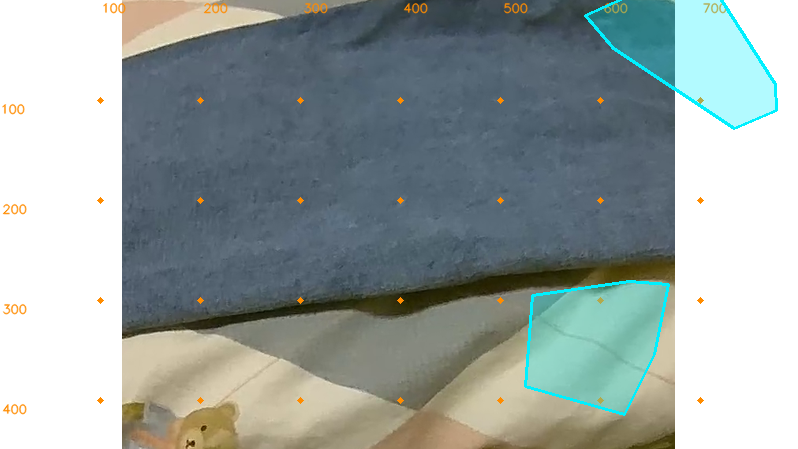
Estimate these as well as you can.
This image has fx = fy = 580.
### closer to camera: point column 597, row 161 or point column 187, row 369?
point column 187, row 369

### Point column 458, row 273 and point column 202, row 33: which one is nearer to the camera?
point column 458, row 273

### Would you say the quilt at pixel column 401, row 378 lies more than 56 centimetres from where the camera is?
no

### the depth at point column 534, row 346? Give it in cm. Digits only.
27.0

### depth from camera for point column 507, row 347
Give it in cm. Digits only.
26.9

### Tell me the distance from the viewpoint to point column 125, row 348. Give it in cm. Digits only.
24.7

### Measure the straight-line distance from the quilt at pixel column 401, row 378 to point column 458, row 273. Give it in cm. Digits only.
5.6

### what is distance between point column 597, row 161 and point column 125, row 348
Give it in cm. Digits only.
26.7

